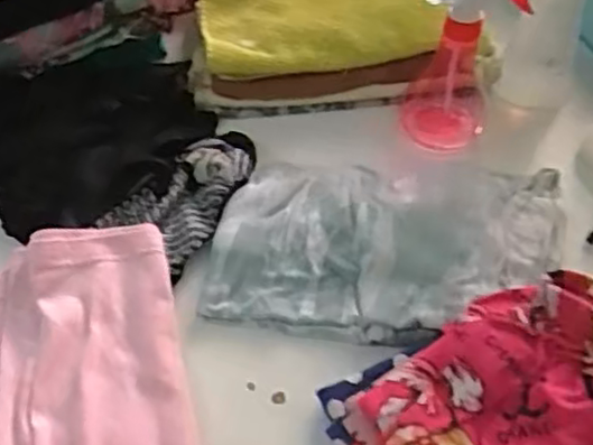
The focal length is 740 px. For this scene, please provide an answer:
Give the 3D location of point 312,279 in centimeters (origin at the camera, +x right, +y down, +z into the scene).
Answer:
(1.1, 4.3, 57.1)

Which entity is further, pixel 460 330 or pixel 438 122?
pixel 438 122

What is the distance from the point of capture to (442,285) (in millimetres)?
557

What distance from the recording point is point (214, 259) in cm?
57.5

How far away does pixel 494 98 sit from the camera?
71.6 centimetres

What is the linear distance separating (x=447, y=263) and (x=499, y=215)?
0.069m

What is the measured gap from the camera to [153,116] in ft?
2.189

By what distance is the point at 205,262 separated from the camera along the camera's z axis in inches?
22.61

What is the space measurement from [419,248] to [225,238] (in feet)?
0.486

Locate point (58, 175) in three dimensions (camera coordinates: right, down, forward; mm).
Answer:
(-210, -41, 631)

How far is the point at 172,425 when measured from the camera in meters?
0.490

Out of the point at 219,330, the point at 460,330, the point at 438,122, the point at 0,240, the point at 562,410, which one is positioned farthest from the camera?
the point at 438,122

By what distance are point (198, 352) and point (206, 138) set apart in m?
0.206

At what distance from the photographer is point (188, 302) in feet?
1.850

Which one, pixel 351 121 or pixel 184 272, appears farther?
pixel 351 121

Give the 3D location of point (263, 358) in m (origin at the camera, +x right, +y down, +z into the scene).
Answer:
(-0.025, 0.098, 0.542)

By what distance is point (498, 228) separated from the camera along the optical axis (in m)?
0.591

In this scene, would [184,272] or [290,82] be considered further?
[290,82]

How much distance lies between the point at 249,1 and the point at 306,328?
0.350 metres

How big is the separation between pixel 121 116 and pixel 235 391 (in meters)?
0.284

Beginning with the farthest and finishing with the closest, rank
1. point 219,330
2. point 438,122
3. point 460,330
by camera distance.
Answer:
1. point 438,122
2. point 219,330
3. point 460,330

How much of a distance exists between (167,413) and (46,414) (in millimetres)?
84

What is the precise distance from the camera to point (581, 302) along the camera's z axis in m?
0.469
